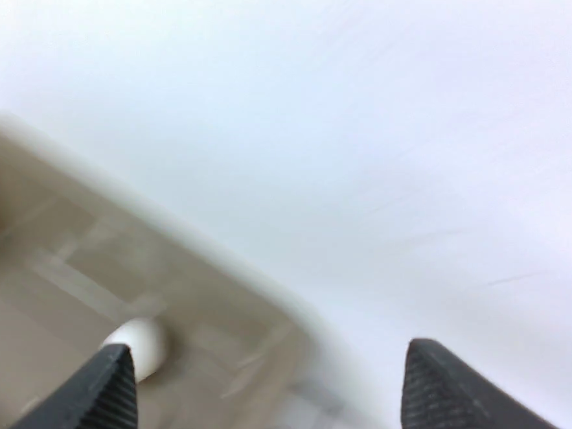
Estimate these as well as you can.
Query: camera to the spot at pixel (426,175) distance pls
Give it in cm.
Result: Approximately 25.4cm.
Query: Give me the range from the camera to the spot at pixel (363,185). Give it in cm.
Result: Around 27.9cm.
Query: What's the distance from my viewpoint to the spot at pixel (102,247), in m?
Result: Roughly 0.439m.
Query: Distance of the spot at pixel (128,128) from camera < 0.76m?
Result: Yes.
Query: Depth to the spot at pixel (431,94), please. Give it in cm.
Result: I'd say 22.8cm.
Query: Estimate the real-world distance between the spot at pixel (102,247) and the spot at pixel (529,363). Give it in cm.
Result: I'd say 30.0cm.
